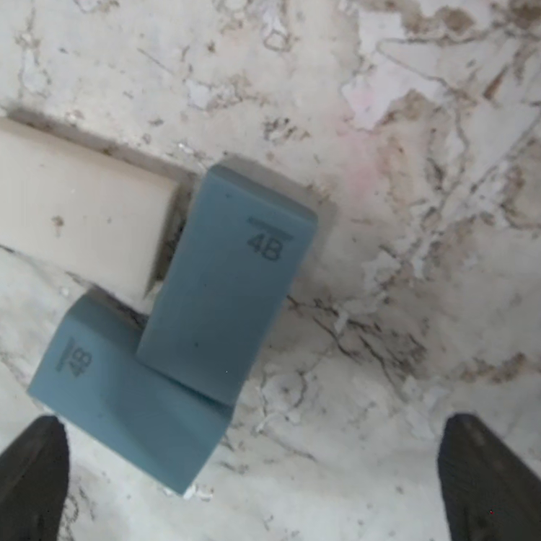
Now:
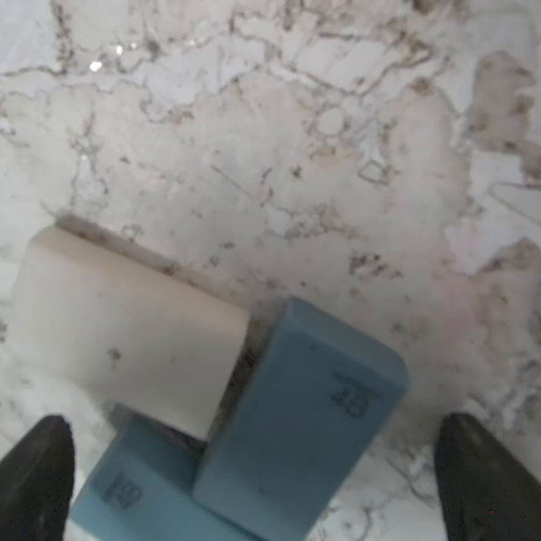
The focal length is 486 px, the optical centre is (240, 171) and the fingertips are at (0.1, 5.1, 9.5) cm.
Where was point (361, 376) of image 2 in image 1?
[273, 219]
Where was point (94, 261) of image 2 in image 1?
[36, 139]
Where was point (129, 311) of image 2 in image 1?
[68, 181]
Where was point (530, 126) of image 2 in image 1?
out of view
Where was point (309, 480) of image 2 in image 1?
[238, 327]
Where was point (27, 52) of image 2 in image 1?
out of view
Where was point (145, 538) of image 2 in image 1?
[96, 404]
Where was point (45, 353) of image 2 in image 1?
out of view
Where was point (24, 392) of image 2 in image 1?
out of view
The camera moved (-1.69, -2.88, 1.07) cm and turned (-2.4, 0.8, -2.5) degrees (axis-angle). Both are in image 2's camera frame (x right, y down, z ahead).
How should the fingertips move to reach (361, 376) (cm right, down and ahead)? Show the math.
In image 1: (273, 219)
Lens distortion: small
Corrected for the turn = (273, 219) rotated by (2.4, -0.8, 2.5) degrees = (264, 200)
Shift in y = 200 − 376 = -176 px
Pixels from centre = 200 − 171 = 29 px
Depth = (focal length × move down − pixels from centre × move ahead) ÷ shift = (486 × (-2.88) − 29 × 1.07) ÷ (-176) = (-1399.68 − 31.03) ÷ (-176) = -1430.71 ÷ (-176) = 8.1 cm
Right of the camera ≈ 2.0 cm
Down from the camera ≈ 3.2 cm
From the fingertips = (right, down, depth) − fingertips = (2.0, 3.2, 8.1) − (0.1, 5.1, 9.5) = (1.9, -1.9, -1.4) cm
If I closed now, would that point be between the fingertips? no
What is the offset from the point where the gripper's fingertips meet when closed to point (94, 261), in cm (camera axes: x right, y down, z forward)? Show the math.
In image 1: (36, 139)
Lens distortion: small
Corrected for the turn = (36, 139) rotated by (2.4, -0.8, 2.5) degrees = (29, 109)
Shift in y = 109 − 261 = -152 px
Pixels from centre = 109 − 171 = -62 px
Depth = (focal length × move down − pixels from centre × move ahead) ÷ shift = (486 × (-2.88) − (-62) × 1.07) ÷ (-152) = (-1399.68 − (-66.34)) ÷ (-152) = -1333.34 ÷ (-152) = 8.8 cm
Right of the camera = (x − centre x) × depth ÷ focal length = (94 − 240) × 8.8 ÷ 486 = -2.6 cm
Down from the camera = (y − centre y) × depth ÷ focal length = (261 − 171) × 8.8 ÷ 486 = 1.6 cm
From the fingertips = (right, down, depth) − fingertips = (-2.6, 1.6, 8.8) − (0.1, 5.1, 9.5) = (-2.7, -3.5, -0.7) cm
If I closed now, would that point be between the fingertips? no
